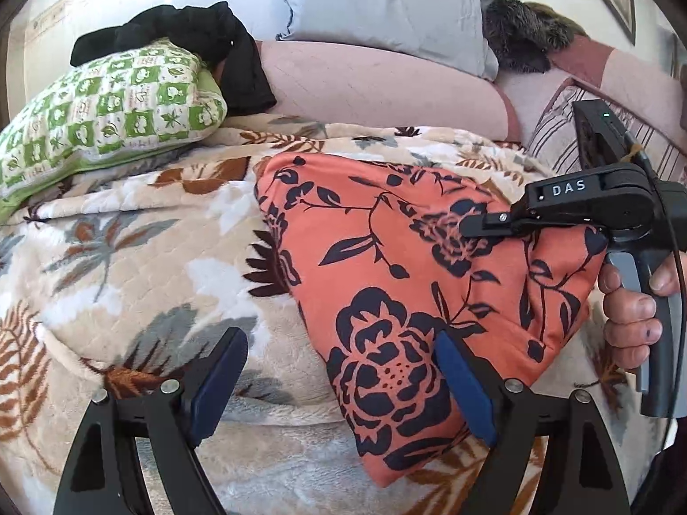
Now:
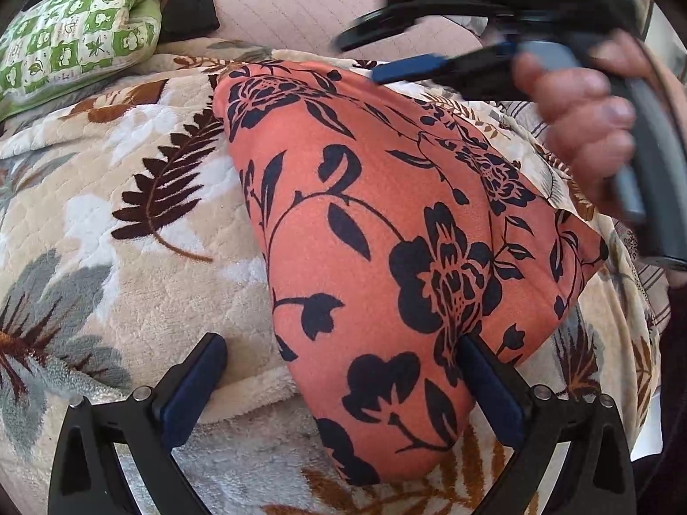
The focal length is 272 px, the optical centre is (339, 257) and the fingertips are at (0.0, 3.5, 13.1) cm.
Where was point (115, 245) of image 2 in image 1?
[256, 301]
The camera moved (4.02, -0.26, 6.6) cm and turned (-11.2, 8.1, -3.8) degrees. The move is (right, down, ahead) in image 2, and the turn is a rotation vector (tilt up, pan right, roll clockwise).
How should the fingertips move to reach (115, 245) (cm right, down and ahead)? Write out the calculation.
Match in image 1: (256, 301)
Lens distortion: too large to triangulate
Depth by eye ≈ 11.7 cm
Right of the camera ≈ -12.9 cm
Down from the camera ≈ -0.7 cm
Offset = (right, down, depth) − fingertips = (-12.9, -0.7, 11.7) − (0.0, 3.5, 13.1) = (-12.9, -4.2, -1.4) cm
Is that point where the fingertips would close? no
